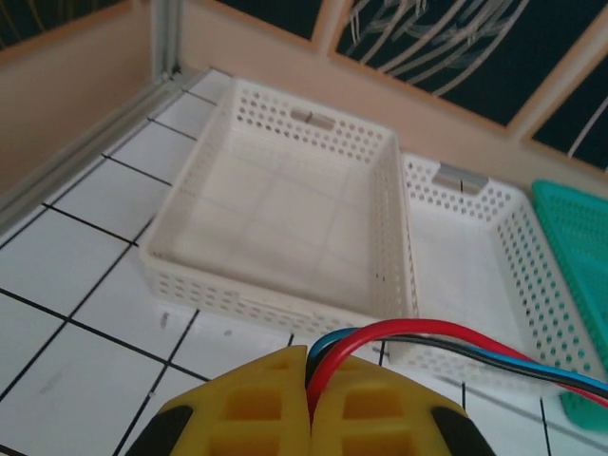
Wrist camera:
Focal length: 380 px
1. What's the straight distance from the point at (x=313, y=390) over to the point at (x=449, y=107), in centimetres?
That's roughly 63.7 centimetres.
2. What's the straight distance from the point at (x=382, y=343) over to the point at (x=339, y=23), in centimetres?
That's roughly 47.0 centimetres.
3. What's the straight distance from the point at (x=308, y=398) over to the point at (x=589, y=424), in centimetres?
That's roughly 48.8 centimetres.
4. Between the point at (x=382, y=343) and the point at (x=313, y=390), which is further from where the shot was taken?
The point at (x=382, y=343) sits farther back.
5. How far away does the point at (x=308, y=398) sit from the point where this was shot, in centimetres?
That's 6.9 centimetres.
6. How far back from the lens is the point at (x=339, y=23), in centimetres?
57.2 centimetres from the camera.
